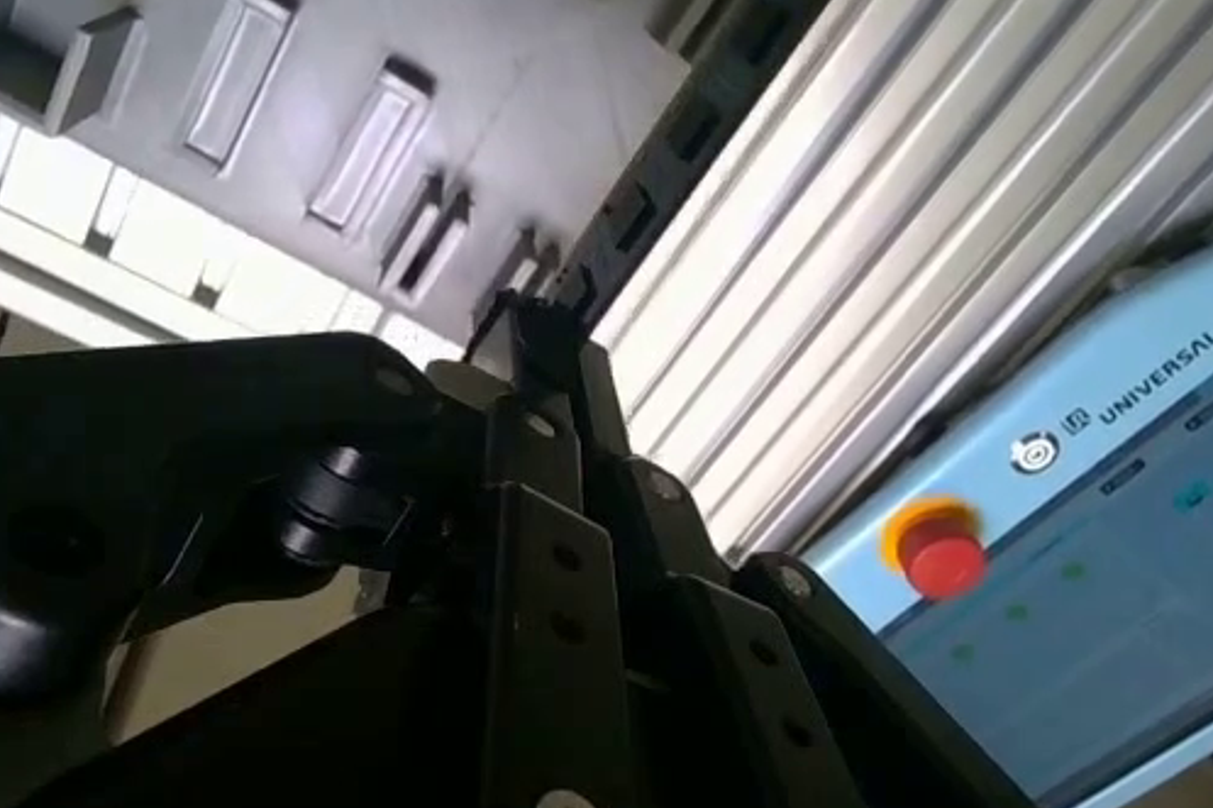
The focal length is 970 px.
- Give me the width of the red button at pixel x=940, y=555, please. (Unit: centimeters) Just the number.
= 2.8
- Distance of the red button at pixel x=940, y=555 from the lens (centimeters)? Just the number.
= 34.9
